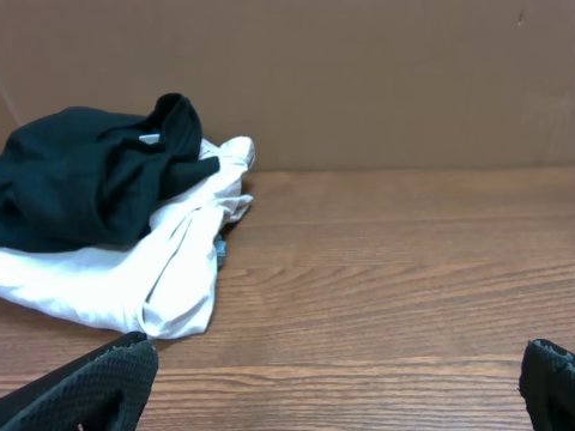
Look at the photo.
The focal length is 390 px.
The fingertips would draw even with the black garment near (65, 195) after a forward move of 8 inches.
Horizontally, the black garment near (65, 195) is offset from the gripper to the left.
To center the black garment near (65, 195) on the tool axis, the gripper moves 8 inches left and 2 inches down.
